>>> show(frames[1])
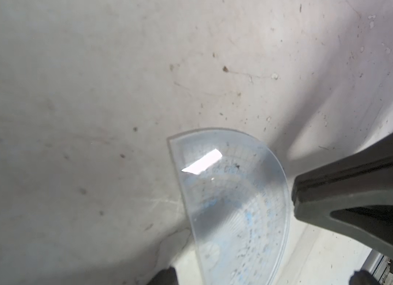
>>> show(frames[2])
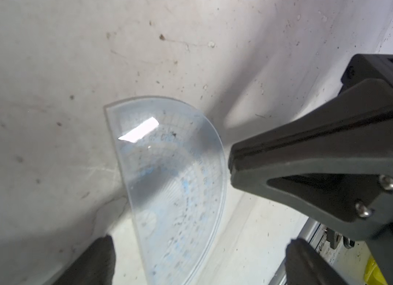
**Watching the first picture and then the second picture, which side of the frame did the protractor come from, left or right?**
Right.

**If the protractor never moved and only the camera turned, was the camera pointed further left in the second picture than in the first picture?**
No.

